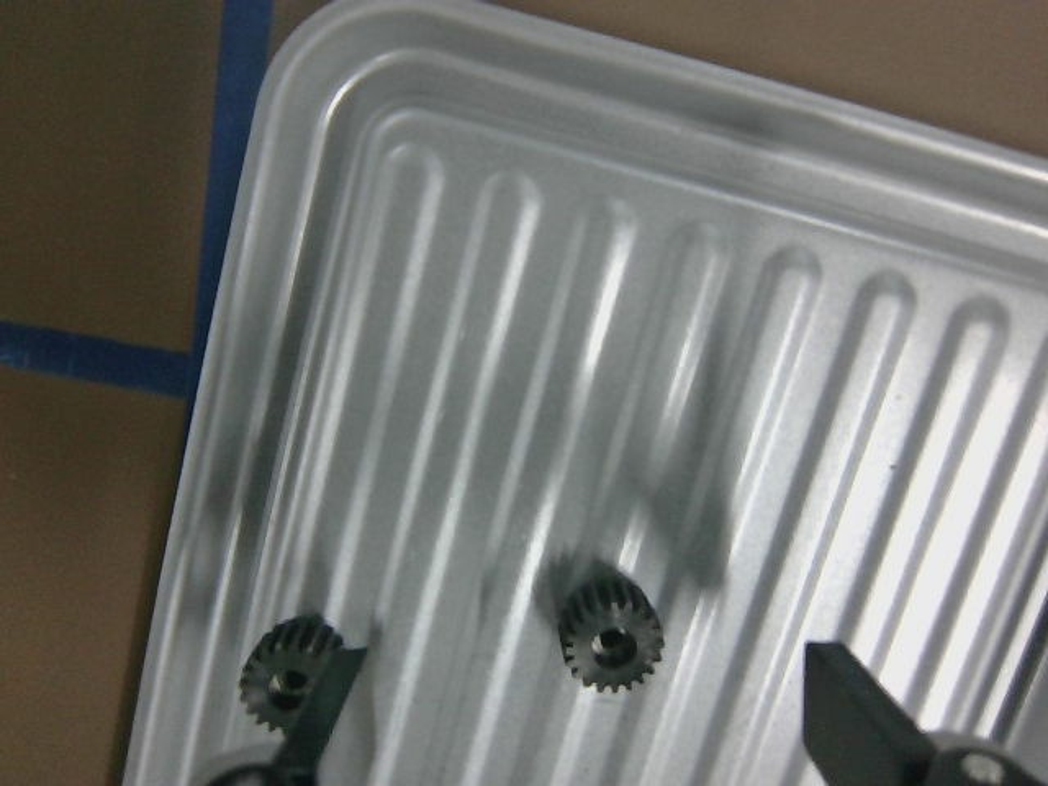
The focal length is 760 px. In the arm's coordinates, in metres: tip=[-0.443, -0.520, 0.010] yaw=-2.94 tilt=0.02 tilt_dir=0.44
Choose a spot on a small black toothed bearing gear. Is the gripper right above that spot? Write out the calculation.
Small black toothed bearing gear: at (613, 642)
Going straight down, the gripper lands at: (585, 672)
Gap right in the image ≈ 0.007 m
Gap up in the image ≈ 0.007 m
Image right, in the arm's axes = (cos(yaw), sin(yaw)) = (cos(-2.94), sin(-2.94)) = (-0.980, -0.200)
Image up, in the arm's axes = (-sin(yaw), cos(yaw)) = (0.200, -0.980)
Move = gap right · image right + gap up · image up = 0.007 · (-0.980, -0.200) + 0.007 · (0.200, -0.980) = (-0.005, -0.008) m
Goal = tip + move = (-0.443, -0.520) + (-0.005, -0.008) = (-0.448, -0.528) m
Distance to move = √((-0.005)² + (-0.008)²) = 0.009 m
Lined up (within 0.02 m)? 0.009 < 0.02, so yes
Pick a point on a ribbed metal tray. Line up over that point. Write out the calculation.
Ribbed metal tray: at (577, 298)
Going straight down, the gripper lands at: (585, 672)
Gap right in the image ≈ 0.000 m
Gap up in the image ≈ 0.079 m
Image right, in the arm's axes = (cos(yaw), sin(yaw)) = (cos(-2.94), sin(-2.94)) = (-0.980, -0.200)
Image up, in the arm's axes = (-sin(yaw), cos(yaw)) = (0.200, -0.980)
Move = gap right · image right + gap up · image up = 0.000 · (-0.980, -0.200) + 0.079 · (0.200, -0.980) = (0.016, -0.077) m
Goal = tip + move = (-0.443, -0.520) + (0.016, -0.077) = (-0.427, -0.597) m
Distance to move = √(0.016² + (-0.077)²) = 0.079 m
Already lined up (within 0.02 m)? 0.079 ≥ 0.02, so no
